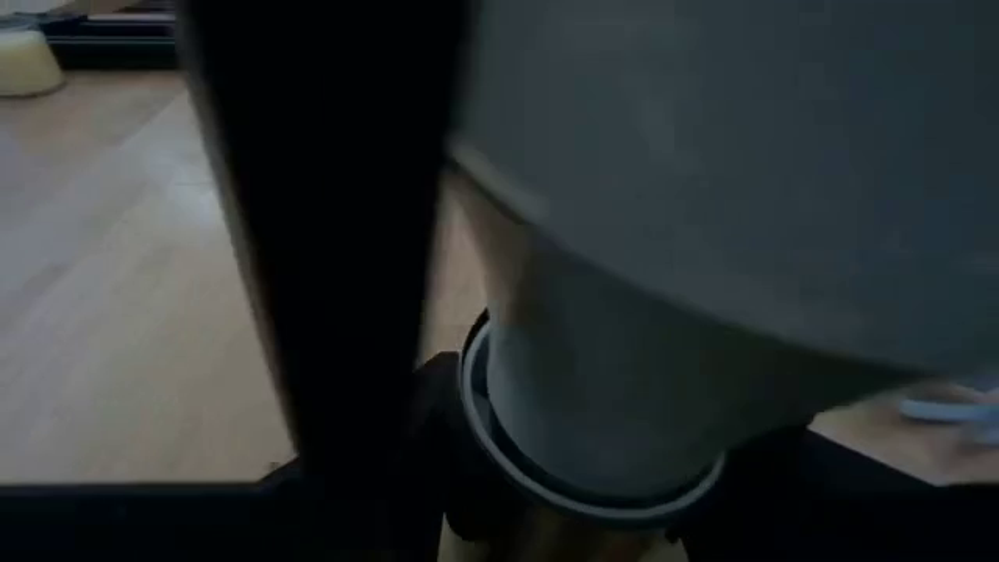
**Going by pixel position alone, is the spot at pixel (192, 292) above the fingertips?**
yes

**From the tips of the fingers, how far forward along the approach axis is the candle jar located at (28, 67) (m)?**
0.274

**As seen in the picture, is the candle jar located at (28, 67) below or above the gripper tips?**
above

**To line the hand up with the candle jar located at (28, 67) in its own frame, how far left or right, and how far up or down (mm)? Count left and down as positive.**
[+335, -77]

